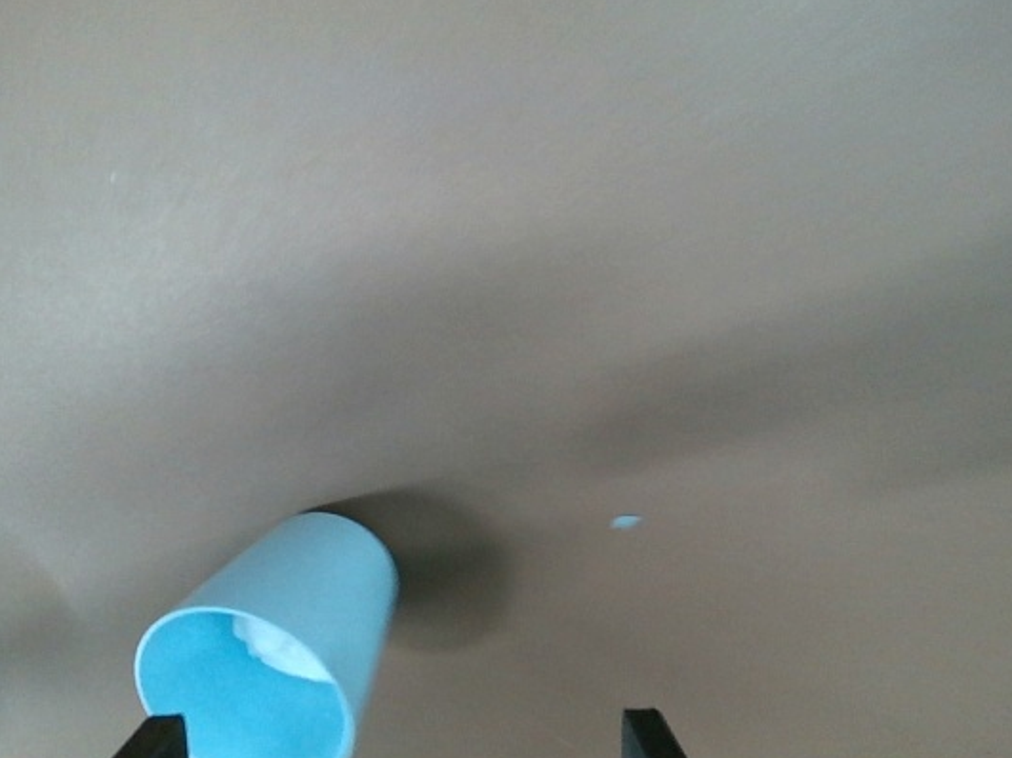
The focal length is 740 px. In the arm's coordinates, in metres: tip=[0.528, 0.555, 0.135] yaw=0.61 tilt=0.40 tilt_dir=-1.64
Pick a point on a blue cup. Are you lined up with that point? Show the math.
Blue cup: at (277, 724)
Going straight down, the gripper lands at: (512, 476)
Offset right in the image ≈ -0.066 m
Offset up in the image ≈ -0.065 m
Image right, in the arm's axes = (cos(yaw), sin(yaw)) = (cos(0.61), sin(0.61)) = (0.820, 0.573)
Image up, in the arm's axes = (-sin(yaw), cos(yaw)) = (-0.573, 0.820)
Move = offset right × image right + offset up × image up = -0.066 × (0.820, 0.573) + (-0.065) × (-0.573, 0.820) = (-0.017, -0.091) m
Goal = tip + move = (0.528, 0.555) + (-0.017, -0.091) = (0.511, 0.464) m
Distance to move = √((-0.017)² + (-0.091)²) = 0.093 m
Lined up (within 0.02 m)? 0.093 ≥ 0.02, so no
